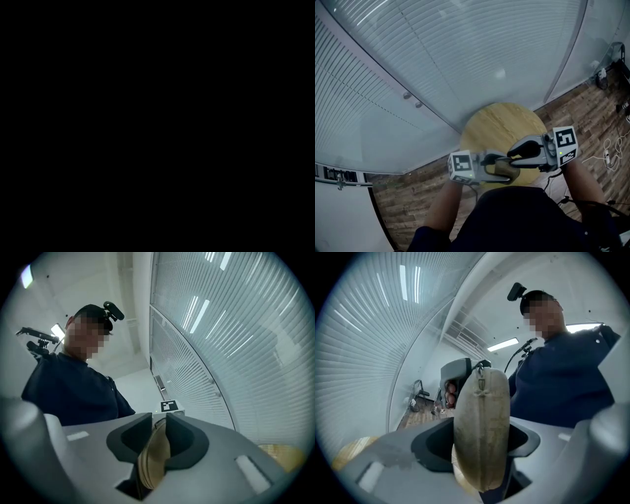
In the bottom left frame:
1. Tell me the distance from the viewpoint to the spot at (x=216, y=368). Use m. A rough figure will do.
About 0.39 m.
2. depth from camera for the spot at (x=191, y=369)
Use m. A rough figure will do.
About 0.64 m.
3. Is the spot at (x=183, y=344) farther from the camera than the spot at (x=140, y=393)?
No.
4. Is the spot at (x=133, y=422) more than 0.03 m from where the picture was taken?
Yes.
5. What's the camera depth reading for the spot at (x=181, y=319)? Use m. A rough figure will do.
About 0.50 m.
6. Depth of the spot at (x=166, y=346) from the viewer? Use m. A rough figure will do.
About 0.97 m.
